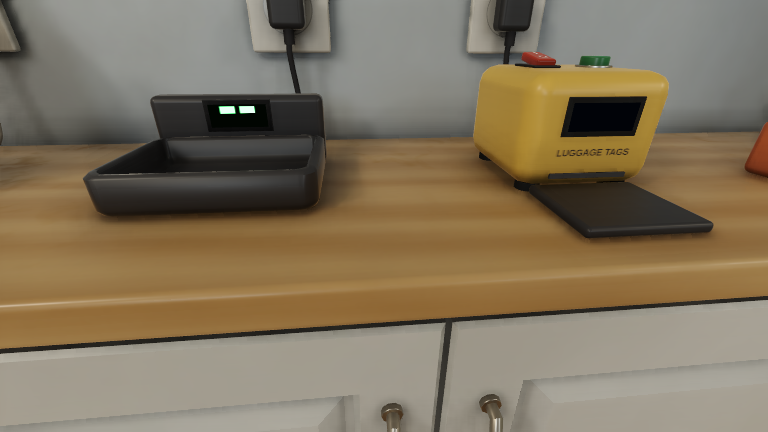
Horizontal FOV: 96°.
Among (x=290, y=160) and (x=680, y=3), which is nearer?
(x=290, y=160)

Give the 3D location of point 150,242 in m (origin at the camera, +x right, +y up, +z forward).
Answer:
(-0.138, -0.016, 0.204)

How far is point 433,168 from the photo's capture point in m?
0.330

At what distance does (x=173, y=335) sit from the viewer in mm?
171

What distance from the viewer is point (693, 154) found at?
37.8 cm

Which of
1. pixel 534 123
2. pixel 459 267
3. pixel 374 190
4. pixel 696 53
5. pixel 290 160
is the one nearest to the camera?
pixel 459 267

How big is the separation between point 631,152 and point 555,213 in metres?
0.088

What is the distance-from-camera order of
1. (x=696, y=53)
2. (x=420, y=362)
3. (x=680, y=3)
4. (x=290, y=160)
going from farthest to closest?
(x=696, y=53), (x=680, y=3), (x=290, y=160), (x=420, y=362)

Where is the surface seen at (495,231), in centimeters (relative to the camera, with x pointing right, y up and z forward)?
(7.1, -1.0, 21.8)

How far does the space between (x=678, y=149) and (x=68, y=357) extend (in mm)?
566

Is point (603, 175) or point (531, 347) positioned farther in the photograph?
point (603, 175)

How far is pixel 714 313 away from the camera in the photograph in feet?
0.688

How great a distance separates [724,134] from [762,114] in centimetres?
7.4

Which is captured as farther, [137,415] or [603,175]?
[603,175]

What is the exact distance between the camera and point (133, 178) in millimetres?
220

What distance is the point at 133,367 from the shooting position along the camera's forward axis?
18.2 cm

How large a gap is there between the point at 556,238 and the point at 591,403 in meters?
0.125

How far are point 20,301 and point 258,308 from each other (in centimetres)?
10.5

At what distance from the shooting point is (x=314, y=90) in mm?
408

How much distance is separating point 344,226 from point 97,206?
16.2cm

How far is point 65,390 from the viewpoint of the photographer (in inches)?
7.26

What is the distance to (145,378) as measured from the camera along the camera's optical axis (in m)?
0.186

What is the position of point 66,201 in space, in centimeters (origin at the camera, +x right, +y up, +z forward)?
(-23.6, 1.1, 25.7)
